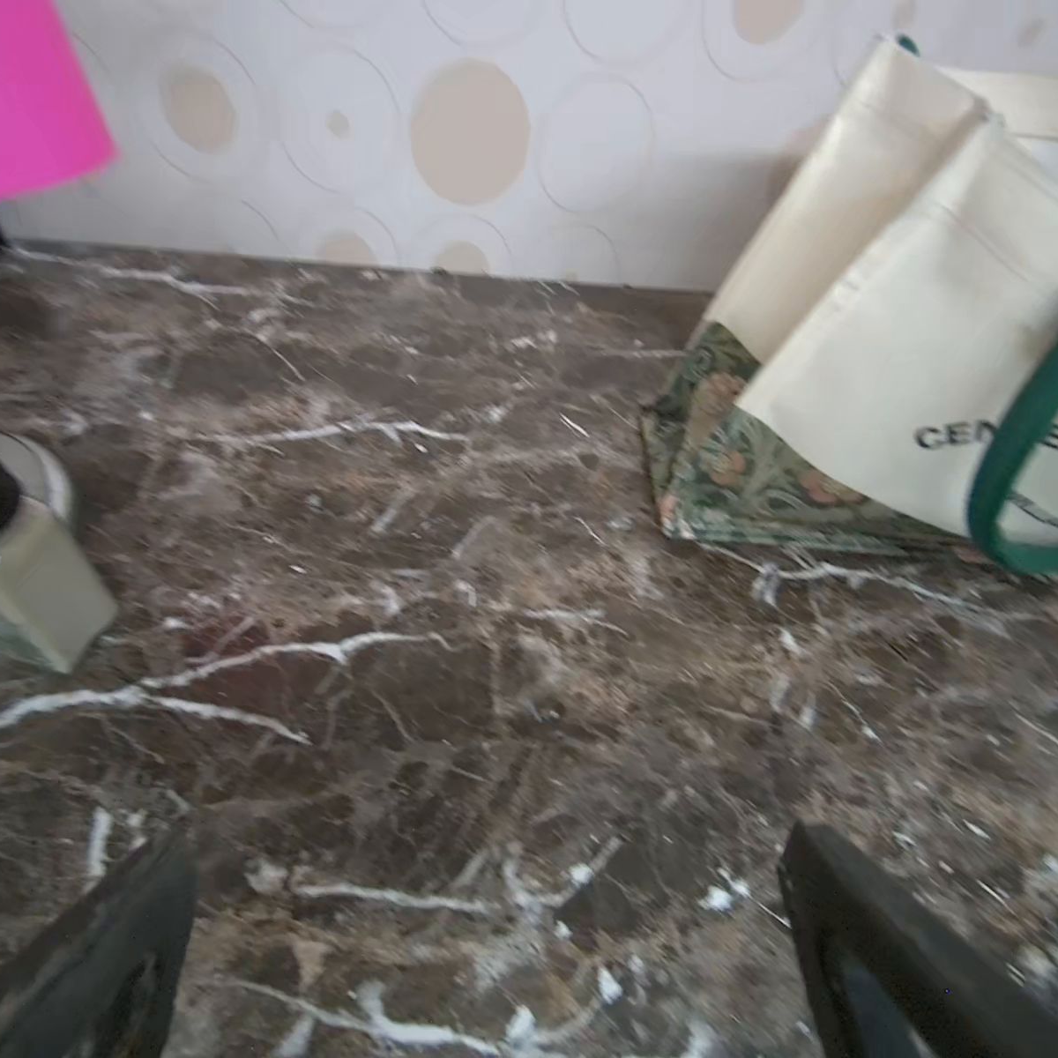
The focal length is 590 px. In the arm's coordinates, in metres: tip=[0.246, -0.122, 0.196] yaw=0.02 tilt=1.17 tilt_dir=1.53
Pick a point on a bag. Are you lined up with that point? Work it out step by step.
Bag: at (1016, 343)
Spot straight below the gripper: (423, 983)
Error right in the picture ~ 0.216 m
Error up in the picture ~ 0.184 m
Picture right, in the arm's axes = (cos(yaw), sin(yaw)) = (cos(0.02), sin(0.02)) = (1.000, 0.020)
Picture up, in the arm's axes = (-sin(yaw), cos(yaw)) = (-0.020, 1.000)
Move = error right * picture right + error up * picture up = 0.216 * (1.000, 0.020) + 0.184 * (-0.020, 1.000) = (0.212, 0.188) m
New position = tip + move = (0.246, -0.122) + (0.212, 0.188) = (0.458, 0.066) m
Length of the move = sqrt(0.212**2 + 0.188**2) = 0.283 m
Lined up (within 0.02 m)? 0.283 >= 0.02, so no
